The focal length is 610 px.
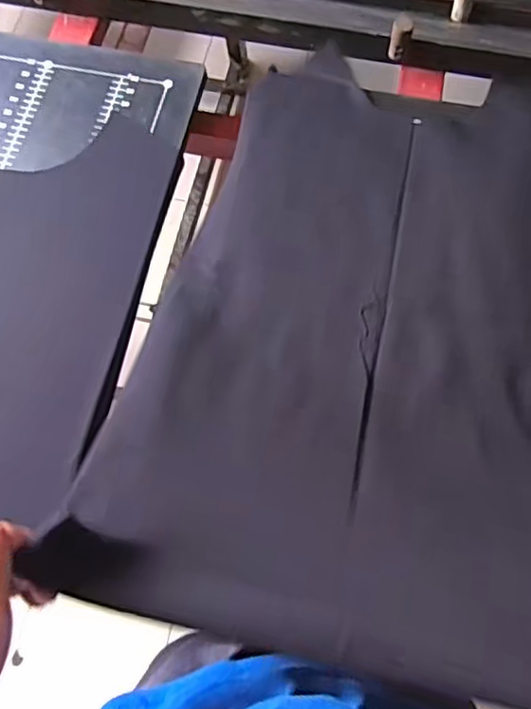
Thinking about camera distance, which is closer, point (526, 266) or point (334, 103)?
point (526, 266)

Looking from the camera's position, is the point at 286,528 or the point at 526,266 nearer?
the point at 286,528

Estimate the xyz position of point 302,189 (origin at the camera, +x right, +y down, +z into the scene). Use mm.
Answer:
(45, -195, 698)

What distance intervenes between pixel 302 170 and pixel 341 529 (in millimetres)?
400

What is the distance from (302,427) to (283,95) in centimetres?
42.6

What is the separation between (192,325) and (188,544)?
0.718 feet

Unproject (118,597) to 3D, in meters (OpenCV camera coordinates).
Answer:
(-0.114, 0.188, 0.528)

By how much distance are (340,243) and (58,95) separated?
0.42m

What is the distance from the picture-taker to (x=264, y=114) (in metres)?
0.74

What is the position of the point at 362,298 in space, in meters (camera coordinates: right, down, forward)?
(0.107, -0.062, 0.654)

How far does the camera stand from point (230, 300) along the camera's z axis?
0.67 m

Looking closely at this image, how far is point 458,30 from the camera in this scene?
74.5 cm

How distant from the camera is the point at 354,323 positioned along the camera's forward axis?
64.8 centimetres

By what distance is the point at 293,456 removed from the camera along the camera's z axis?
1.952 ft

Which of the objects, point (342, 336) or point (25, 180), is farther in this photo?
point (25, 180)

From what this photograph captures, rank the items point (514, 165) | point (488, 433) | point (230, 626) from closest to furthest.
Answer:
point (230, 626)
point (488, 433)
point (514, 165)

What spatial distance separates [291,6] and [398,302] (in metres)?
0.45

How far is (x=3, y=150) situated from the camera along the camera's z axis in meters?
0.75

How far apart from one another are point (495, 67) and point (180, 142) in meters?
0.42

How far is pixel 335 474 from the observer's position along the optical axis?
1.916 feet

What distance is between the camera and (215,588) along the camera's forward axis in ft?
1.80

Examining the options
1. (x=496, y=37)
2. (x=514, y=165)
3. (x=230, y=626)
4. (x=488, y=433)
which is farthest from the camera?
(x=496, y=37)

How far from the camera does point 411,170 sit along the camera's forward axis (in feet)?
2.28
